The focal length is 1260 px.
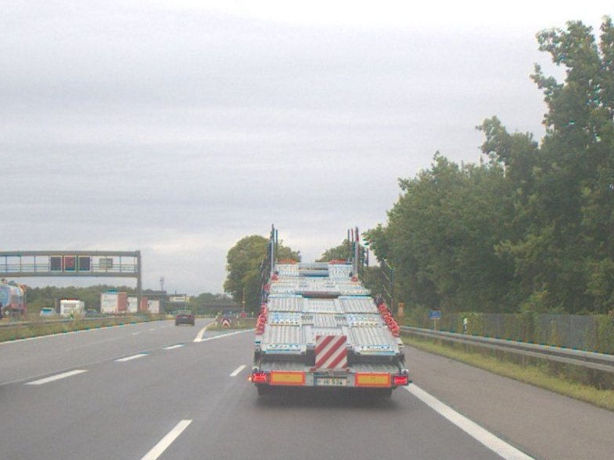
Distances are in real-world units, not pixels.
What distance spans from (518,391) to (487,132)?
22143 mm

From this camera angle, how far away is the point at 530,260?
187 feet

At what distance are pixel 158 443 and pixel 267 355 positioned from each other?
7575mm

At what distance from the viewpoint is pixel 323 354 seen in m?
19.2

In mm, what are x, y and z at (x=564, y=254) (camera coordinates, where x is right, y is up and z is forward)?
(9367, -854, 45919)

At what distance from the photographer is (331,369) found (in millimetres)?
19671

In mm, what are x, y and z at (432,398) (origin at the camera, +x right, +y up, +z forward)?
(2180, -2775, 21679)

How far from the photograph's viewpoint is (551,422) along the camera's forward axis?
17.6 metres

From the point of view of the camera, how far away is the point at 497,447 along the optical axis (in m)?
14.1

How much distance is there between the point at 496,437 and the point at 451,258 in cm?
6203

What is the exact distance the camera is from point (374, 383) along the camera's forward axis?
19.6 metres

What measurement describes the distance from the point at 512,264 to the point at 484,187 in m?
13.8

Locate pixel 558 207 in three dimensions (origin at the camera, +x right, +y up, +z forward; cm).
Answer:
(953, 79, 4778)

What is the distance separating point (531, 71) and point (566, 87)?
207 centimetres

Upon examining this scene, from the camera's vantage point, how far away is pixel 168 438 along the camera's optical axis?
47.5 feet

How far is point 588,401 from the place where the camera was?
21.8 meters

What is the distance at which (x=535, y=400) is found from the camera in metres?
21.8

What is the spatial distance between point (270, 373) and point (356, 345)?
155cm
